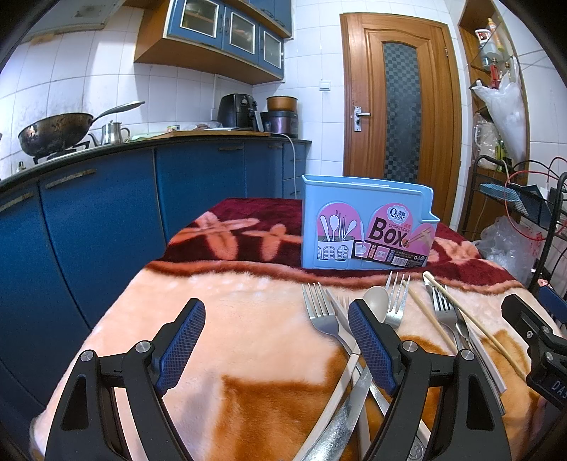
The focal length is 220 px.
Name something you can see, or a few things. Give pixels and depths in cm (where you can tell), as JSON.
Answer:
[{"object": "wok", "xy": [57, 133]}, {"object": "wooden door", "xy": [400, 106], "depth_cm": 108.1}, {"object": "blanket-covered table", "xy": [248, 337], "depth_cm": 16.4}, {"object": "blue kitchen counter", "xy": [89, 213]}, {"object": "beige spoon", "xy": [376, 301], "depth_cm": 17.8}]

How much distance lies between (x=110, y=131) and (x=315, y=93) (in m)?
1.386

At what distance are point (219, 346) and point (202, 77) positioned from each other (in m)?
1.571

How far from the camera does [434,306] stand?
0.596ft

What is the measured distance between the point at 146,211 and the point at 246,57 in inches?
44.29

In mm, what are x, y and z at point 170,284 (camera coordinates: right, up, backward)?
(-122, -47, -224)

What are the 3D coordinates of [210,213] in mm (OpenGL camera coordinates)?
(-142, 61, -440)

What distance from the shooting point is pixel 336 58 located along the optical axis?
115.0 cm

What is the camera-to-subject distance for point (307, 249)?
10.40 inches

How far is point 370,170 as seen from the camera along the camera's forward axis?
1339mm

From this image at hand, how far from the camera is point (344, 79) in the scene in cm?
117.3

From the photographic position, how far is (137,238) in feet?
1.908

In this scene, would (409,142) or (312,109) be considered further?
(312,109)

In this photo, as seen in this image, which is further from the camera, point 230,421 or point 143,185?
point 143,185

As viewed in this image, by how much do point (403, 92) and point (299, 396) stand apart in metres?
1.652

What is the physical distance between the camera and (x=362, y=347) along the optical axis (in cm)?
8.8

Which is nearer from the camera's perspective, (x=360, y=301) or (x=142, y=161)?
(x=360, y=301)

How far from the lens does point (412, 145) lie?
116.1 cm
